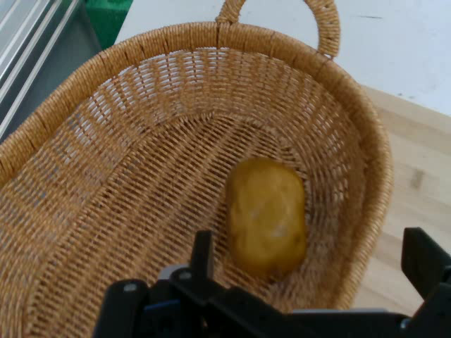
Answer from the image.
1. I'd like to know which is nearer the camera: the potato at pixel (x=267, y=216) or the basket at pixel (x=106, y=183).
the potato
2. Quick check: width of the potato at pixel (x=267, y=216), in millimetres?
55 mm
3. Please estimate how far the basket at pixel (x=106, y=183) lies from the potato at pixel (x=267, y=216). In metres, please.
0.156 m
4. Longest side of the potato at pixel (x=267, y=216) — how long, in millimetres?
94 mm
